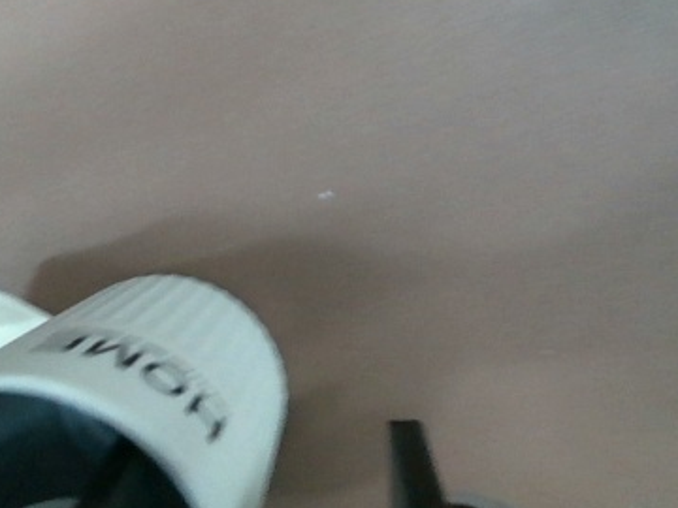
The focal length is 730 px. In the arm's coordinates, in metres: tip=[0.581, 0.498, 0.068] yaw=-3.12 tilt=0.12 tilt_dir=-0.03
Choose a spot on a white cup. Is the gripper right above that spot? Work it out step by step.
White cup: pixel (161, 365)
Spot straight below the gripper: (274, 454)
Offset right in the image ≈ -0.023 m
Offset up in the image ≈ 0.022 m
Image right, in the arm's axes = (cos(yaw), sin(yaw)) = (cos(-3.12), sin(-3.12)) = (-1.000, -0.022)
Image up, in the arm's axes = (-sin(yaw), cos(yaw)) = (0.022, -1.000)
Move = offset right × image right + offset up × image up = -0.023 × (-1.000, -0.022) + 0.022 × (0.022, -1.000) = (0.023, -0.021) m
New position = tip + move = (0.581, 0.498) + (0.023, -0.021) = (0.604, 0.477) m
Distance to move = √(0.023² + (-0.021)²) = 0.031 m
Lined up (within 0.02 m)? 0.031 ≥ 0.02, so no
